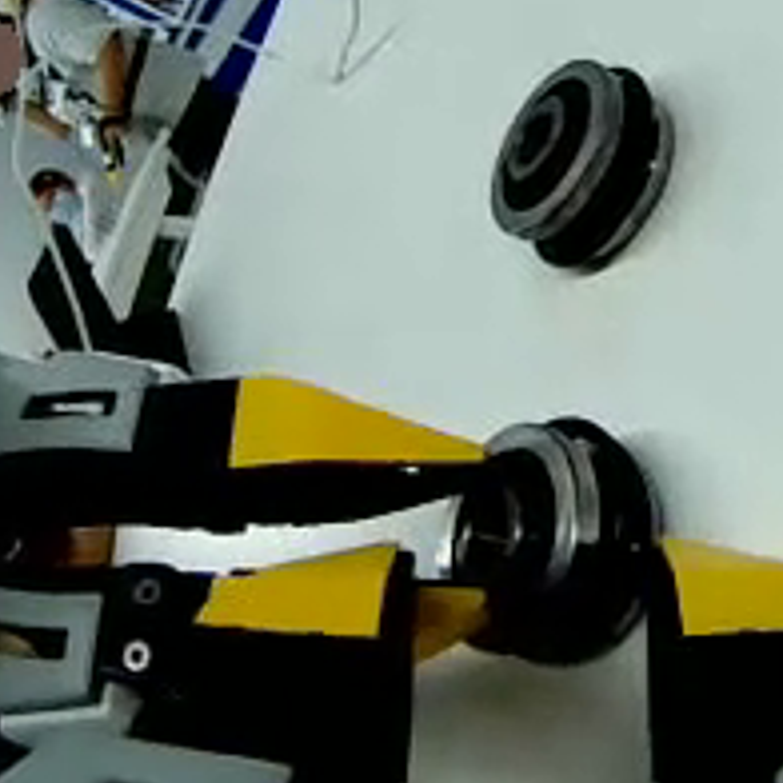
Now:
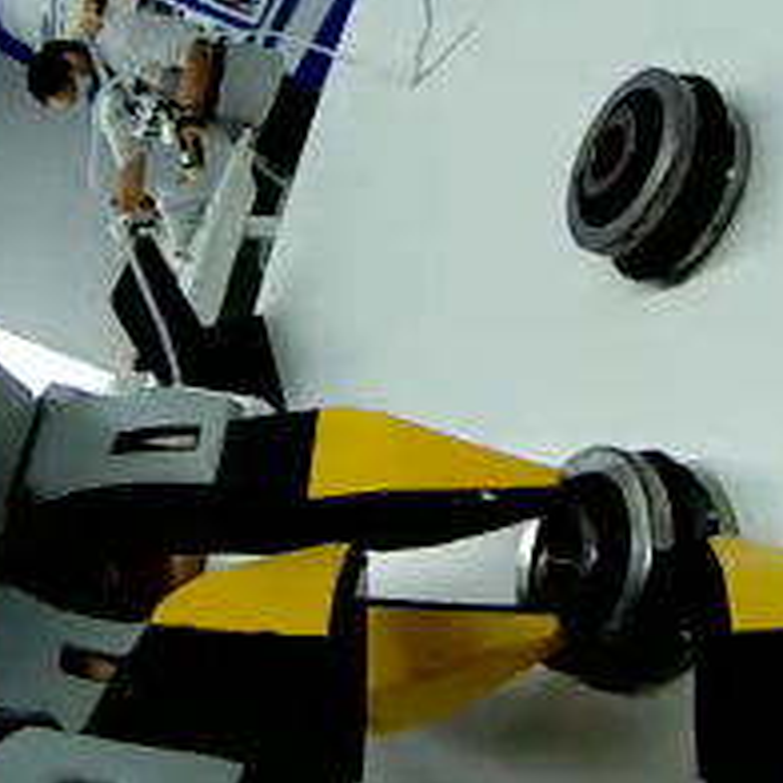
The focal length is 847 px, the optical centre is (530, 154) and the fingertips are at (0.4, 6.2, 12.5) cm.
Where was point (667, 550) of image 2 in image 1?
[595, 532]
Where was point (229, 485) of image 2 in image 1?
[145, 452]
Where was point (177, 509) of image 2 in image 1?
[91, 476]
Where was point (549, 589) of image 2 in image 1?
[473, 564]
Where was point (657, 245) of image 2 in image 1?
[579, 230]
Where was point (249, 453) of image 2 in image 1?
[166, 420]
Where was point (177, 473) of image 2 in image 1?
[92, 439]
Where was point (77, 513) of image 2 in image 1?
out of view
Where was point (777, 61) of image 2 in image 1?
[705, 56]
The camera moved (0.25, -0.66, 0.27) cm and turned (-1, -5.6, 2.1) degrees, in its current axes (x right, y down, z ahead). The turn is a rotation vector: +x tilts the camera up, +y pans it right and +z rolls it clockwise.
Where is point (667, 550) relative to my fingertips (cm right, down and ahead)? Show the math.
Same point in image 1: (595, 532)
Lens distortion: too large to triangulate
Estimated depth: about 11.8 cm
Right of the camera: about 2.1 cm
Down from the camera: about 6.1 cm
From the fingertips = (right, down, depth) - fingertips = (2.1, 6.1, 11.8) - (0.4, 6.2, 12.5) = (1.7, -0.1, -0.7) cm
Between the fingers? yes
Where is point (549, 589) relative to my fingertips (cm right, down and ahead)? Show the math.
Same point in image 1: (473, 564)
Lens distortion: too large to triangulate
Estimated depth: about 13.3 cm
Right of the camera: about 0.3 cm
Down from the camera: about 7.5 cm
From the fingertips = (right, down, depth) - fingertips = (0.3, 7.5, 13.3) - (0.4, 6.2, 12.5) = (-0.1, 1.3, 0.8) cm
Between the fingers? maybe
